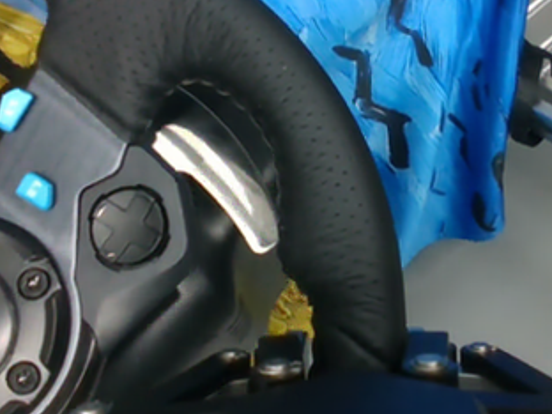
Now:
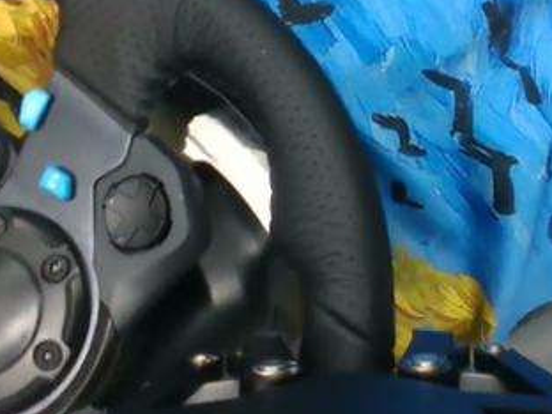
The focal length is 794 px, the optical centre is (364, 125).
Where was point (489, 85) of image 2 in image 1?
[385, 51]
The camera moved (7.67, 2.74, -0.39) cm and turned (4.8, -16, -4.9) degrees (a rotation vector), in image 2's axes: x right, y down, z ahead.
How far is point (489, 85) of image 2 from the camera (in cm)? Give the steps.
Same point in image 1: (385, 51)
Lens distortion: small
Without the rotation = (385, 51) rotated by (-4.8, 16, 4.9) degrees = (618, 128)
Parallax in x = 618 - 489 = 129 px
Pixels from centre = 618 - 364 = 254 px
Depth = (focal length * move right - pixels from centre * move ahead) / parallax = (794 * 7.67 - 254 * (-0.39)) / 129 = (6089.98 - (-99.06)) / 129 = 6189.04 / 129 = 48.0 cm
